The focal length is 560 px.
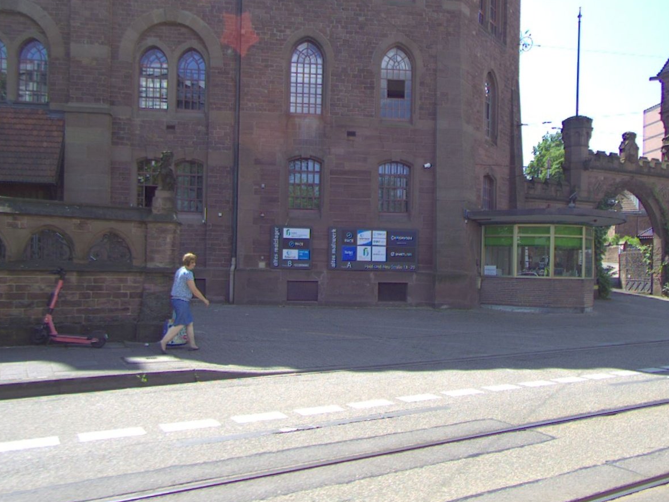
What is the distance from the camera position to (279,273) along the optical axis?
719 inches

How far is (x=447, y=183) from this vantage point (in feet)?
61.3

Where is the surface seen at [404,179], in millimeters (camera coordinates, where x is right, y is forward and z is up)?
(2375, 19015, 2322)

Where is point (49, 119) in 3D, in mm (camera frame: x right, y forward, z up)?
(-8844, 17555, 3905)

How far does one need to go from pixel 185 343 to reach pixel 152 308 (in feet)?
3.44

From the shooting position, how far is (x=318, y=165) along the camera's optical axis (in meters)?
18.6

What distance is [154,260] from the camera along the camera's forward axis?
390 inches

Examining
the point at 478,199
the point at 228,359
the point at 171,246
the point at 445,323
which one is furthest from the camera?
the point at 478,199

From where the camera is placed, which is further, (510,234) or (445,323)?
(510,234)

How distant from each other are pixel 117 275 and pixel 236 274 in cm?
838

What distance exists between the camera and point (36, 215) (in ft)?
30.0

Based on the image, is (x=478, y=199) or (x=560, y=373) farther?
(x=478, y=199)

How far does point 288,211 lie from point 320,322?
574 cm

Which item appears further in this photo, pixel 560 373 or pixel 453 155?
pixel 453 155

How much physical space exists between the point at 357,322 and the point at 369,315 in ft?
3.69

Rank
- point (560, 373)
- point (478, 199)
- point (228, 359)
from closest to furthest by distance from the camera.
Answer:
point (560, 373) < point (228, 359) < point (478, 199)

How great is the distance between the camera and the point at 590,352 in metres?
10.3

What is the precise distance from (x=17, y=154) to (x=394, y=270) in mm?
12110

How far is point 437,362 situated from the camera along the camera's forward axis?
9190 millimetres

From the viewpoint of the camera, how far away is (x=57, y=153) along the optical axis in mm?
17652

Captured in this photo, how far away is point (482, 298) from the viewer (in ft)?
62.6

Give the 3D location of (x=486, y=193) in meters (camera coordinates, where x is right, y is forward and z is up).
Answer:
(5.85, 21.64, 2.11)

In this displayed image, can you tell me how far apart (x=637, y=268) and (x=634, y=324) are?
15517mm
